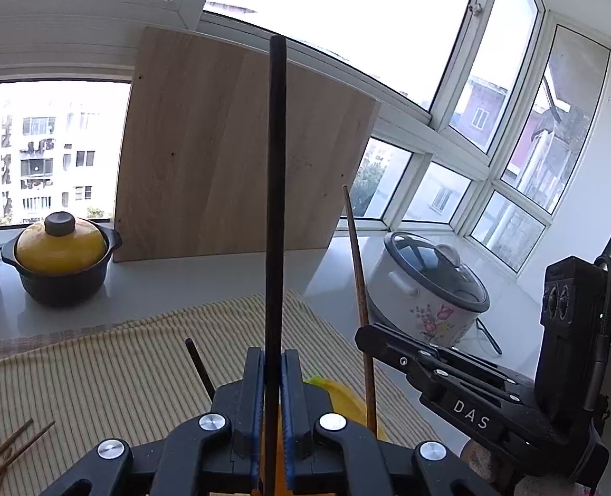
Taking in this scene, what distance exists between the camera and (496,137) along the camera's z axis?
1485 millimetres

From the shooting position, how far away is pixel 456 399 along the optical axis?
0.123 m

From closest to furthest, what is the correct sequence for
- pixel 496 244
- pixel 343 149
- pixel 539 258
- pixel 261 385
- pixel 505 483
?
pixel 261 385 → pixel 505 483 → pixel 343 149 → pixel 539 258 → pixel 496 244

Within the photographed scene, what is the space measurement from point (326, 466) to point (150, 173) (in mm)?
525

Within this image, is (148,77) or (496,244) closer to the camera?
(148,77)

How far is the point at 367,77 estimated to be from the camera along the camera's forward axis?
774 mm

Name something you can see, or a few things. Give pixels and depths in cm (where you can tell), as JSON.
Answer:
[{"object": "wooden board", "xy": [237, 154], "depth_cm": 57.6}, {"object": "yellow-lidded black pot", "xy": [61, 264], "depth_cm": 35.2}, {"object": "striped cloth", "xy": [84, 391], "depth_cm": 29.3}, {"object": "black chopstick", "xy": [277, 195]}, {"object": "flowered rice cooker", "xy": [426, 290], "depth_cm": 56.7}, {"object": "brown chopstick", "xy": [357, 285]}]

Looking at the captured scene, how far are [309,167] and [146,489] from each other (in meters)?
0.692

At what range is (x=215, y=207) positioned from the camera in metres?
0.603

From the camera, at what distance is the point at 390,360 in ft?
0.595

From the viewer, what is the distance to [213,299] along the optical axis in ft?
1.781

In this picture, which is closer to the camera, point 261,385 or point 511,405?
point 261,385

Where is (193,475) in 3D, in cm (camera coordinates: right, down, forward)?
(-2.3, 4.8, 5.4)

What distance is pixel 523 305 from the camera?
4.042 ft

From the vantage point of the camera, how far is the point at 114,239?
1.484ft

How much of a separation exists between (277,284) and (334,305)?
22.50 inches

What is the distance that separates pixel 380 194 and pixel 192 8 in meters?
0.892

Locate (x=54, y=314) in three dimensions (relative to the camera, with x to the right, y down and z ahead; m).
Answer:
(-0.366, 0.091, 0.364)
